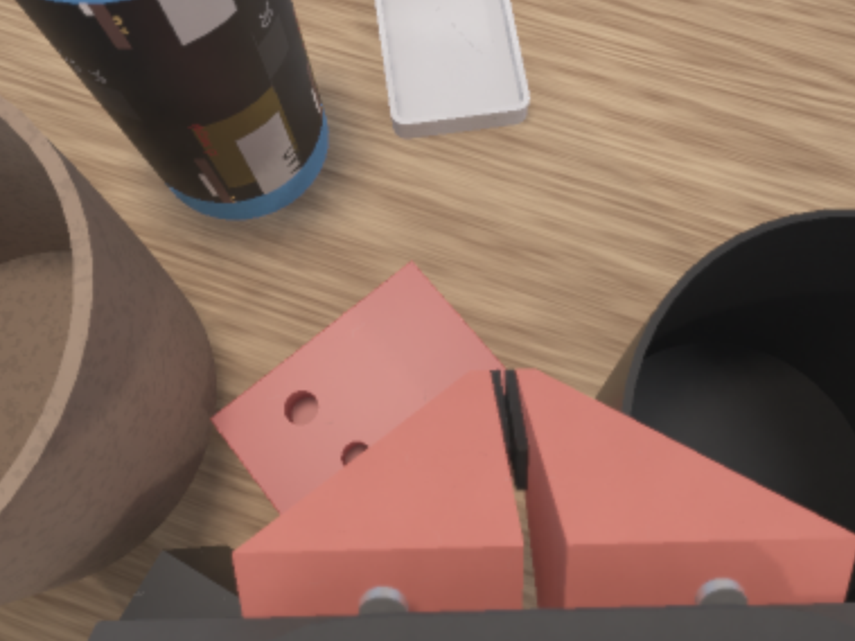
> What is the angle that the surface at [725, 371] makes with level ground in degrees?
Roughly 0 degrees
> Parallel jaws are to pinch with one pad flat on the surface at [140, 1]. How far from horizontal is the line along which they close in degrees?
Roughly 1 degree
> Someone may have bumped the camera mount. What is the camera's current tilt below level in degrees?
Roughly 75 degrees
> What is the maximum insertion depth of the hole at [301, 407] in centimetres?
Roughly 1.2 cm
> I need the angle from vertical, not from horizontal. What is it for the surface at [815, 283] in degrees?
Roughly 3 degrees
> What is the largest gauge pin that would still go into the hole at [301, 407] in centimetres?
Roughly 1.0 cm
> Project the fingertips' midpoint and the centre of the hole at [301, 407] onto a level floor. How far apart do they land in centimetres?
Roughly 5.3 cm
